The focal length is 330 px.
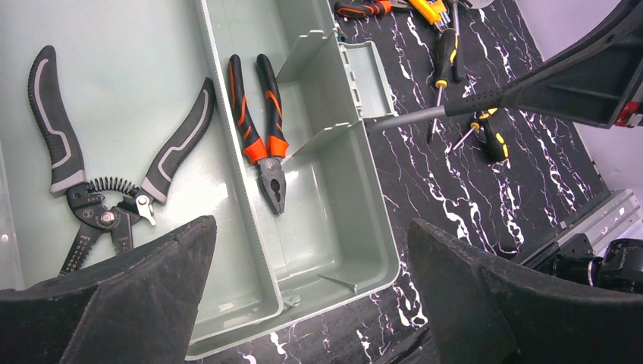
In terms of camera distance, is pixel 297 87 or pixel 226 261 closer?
pixel 226 261

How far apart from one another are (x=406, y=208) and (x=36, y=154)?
0.406 metres

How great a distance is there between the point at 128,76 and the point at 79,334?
0.230 metres

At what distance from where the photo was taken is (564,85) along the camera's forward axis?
0.263m

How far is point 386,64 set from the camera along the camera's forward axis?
502mm

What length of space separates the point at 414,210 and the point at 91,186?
1.268 feet

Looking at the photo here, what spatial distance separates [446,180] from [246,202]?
37.0 centimetres

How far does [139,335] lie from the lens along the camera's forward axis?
8.6 cm

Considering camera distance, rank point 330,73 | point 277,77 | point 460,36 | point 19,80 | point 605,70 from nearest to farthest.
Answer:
point 19,80, point 605,70, point 330,73, point 277,77, point 460,36

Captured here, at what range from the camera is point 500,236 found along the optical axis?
0.518 meters

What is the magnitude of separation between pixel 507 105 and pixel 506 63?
1.302 feet

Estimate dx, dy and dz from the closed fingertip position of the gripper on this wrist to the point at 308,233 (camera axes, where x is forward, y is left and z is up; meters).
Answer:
(0.252, 0.006, -0.041)

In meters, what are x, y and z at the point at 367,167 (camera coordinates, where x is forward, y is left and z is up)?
(0.335, -0.053, 0.018)

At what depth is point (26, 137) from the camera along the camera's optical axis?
210mm

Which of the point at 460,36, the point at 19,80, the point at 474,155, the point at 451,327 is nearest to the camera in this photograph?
the point at 451,327

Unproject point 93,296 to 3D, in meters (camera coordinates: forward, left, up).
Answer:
(0.069, 0.047, -0.023)

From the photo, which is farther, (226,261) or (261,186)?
(261,186)

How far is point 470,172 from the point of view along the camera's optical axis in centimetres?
52.1

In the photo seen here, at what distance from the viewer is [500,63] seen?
0.598 meters

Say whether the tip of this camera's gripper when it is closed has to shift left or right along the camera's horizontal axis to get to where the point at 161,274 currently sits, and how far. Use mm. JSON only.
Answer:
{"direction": "left", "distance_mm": 44}

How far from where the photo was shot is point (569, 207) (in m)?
0.592

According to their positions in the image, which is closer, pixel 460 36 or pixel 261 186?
pixel 261 186

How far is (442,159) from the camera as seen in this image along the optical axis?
505 millimetres

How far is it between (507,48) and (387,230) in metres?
0.513

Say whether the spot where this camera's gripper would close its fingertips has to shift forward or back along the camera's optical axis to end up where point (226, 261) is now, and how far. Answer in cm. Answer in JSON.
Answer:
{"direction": "forward", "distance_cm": 9.2}

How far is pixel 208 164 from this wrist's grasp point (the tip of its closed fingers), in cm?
13.3

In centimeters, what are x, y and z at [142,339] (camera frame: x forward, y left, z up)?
(8.8, 4.7, -4.2)
